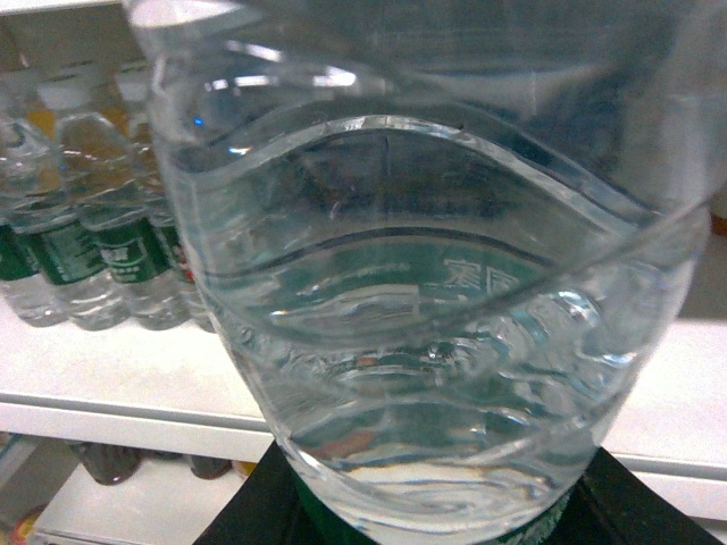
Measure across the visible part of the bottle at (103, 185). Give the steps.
Physical size: about 22.4 cm
Endpoints: (66, 76), (152, 328)
Size in the image = sqrt((152 - 66)^2 + (328 - 76)^2) = 266 px
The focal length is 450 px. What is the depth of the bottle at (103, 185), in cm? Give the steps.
Distance from the camera = focal length * physical size / size in the image = 450 * 22.4 / 266 = 37.9 cm
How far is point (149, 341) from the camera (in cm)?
43.0
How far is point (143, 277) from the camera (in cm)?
39.8
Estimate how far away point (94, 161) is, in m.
0.345
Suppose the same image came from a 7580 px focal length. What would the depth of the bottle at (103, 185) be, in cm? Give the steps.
Distance from the camera = focal length * physical size / size in the image = 7580 * 22.4 / 266 = 638.3 cm
